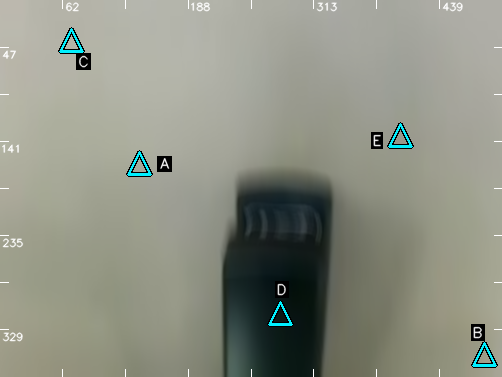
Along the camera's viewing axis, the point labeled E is 20 cm out.
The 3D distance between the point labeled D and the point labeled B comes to 10 cm.
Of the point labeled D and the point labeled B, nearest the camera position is the point labeled D.
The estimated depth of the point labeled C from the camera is 20 cm.
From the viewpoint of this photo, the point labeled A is 21 cm away.
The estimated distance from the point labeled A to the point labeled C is 5 cm.
